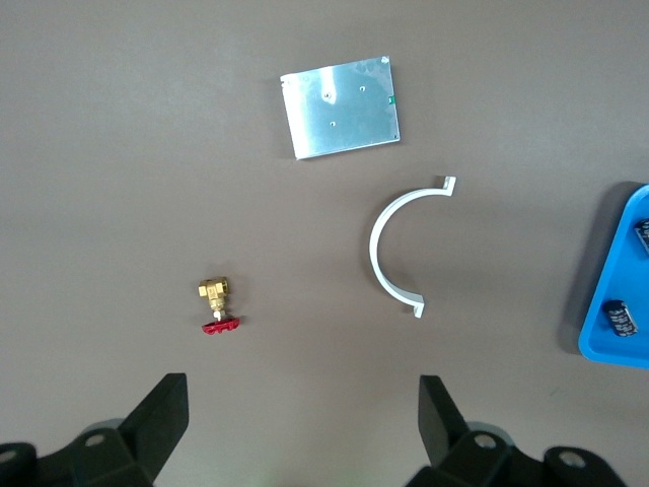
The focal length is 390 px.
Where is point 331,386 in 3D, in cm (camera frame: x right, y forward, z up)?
(0.5, 60.9, -21.4)

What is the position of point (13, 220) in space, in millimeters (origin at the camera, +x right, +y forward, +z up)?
(-432, 536, 37)

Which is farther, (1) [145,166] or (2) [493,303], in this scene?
(2) [493,303]

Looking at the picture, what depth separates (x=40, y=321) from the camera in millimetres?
573

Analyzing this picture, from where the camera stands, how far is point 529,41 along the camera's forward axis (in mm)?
491

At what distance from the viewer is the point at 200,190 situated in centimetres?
53.1

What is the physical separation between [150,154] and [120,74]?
0.103 m

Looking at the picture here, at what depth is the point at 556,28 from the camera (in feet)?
1.601

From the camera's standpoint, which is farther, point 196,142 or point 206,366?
point 206,366

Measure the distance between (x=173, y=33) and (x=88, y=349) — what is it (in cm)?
46.3

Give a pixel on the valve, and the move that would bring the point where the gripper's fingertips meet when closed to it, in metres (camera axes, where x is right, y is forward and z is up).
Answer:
[216, 305], offset (-0.145, 0.384, -0.019)

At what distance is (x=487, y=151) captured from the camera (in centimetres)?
52.4

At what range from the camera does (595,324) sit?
0.585 metres

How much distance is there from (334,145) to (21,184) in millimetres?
424

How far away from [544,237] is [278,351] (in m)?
0.420

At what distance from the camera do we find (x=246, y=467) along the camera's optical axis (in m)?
0.644

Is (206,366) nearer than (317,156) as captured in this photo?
No

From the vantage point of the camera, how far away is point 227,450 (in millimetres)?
636
